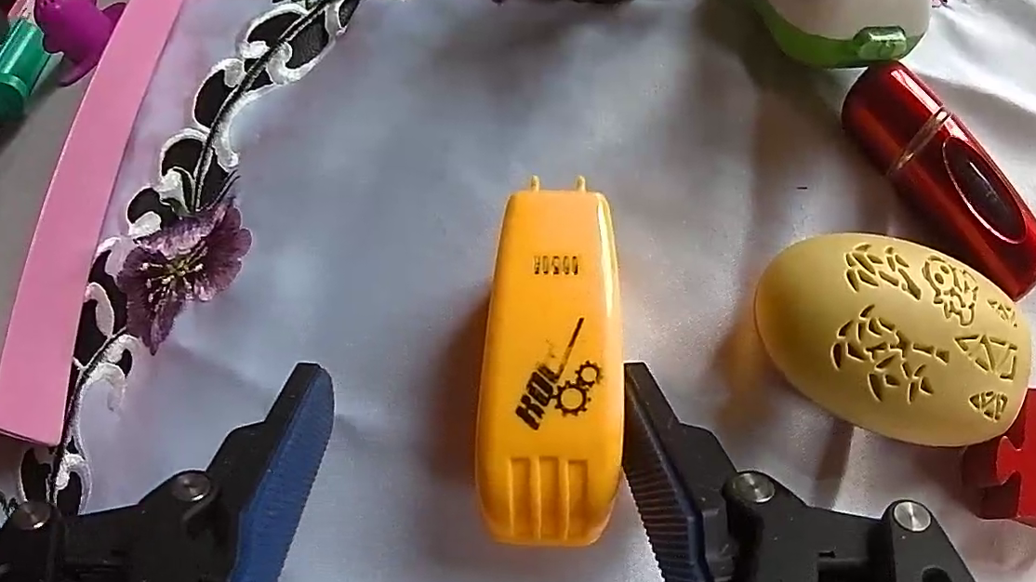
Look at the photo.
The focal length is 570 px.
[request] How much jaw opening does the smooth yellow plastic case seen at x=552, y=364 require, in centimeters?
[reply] Approx. 2.5 cm.
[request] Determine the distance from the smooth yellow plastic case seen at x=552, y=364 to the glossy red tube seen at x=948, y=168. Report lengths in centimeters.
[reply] Approx. 10.8 cm.
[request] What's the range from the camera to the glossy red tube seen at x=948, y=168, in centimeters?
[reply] Approx. 10.1 cm.
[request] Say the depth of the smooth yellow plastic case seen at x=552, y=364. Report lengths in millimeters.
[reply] Approx. 97 mm.
